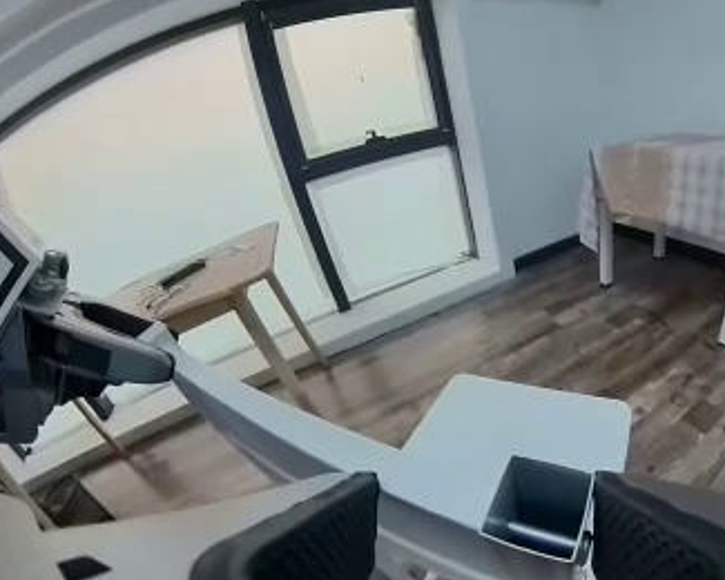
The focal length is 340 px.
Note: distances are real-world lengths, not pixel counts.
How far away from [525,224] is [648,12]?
4.757ft

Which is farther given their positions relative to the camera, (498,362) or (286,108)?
(286,108)

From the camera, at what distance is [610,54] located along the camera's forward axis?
1.470 m

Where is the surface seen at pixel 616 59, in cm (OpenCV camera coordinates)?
(138.0, -146.1, 143.7)

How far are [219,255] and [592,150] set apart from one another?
158.2 centimetres

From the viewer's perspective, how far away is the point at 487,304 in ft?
5.758

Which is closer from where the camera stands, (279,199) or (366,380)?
(366,380)

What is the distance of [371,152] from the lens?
184.2 centimetres

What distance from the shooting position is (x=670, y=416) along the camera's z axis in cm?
73.3

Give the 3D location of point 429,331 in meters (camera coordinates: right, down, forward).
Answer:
(0.337, 0.213, 1.732)

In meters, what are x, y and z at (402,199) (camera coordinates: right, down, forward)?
(0.218, -0.532, 1.991)

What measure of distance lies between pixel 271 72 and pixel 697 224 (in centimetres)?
199.7

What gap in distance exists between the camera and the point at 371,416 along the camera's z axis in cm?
134.3

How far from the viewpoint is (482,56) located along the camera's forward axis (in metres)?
1.478

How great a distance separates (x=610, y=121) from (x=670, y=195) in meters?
1.132

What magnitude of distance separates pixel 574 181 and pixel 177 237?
2.327 m

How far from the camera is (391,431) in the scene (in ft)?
4.018

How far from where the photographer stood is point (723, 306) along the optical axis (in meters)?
0.971

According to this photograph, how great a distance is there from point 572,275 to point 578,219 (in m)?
0.409

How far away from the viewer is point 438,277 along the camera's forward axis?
2.051 metres

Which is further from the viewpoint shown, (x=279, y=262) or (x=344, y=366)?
(x=279, y=262)
